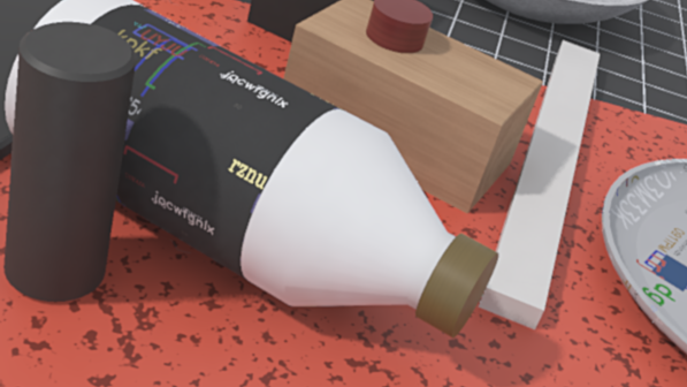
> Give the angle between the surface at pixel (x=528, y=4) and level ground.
Approx. 48 degrees
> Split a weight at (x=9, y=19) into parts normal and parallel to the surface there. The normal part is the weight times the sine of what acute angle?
Approx. 90 degrees
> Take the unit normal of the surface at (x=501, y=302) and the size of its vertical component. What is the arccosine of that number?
Approx. 90 degrees
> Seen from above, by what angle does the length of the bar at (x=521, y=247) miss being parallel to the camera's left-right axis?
Approx. 72 degrees
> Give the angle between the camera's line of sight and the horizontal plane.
Approx. 35 degrees
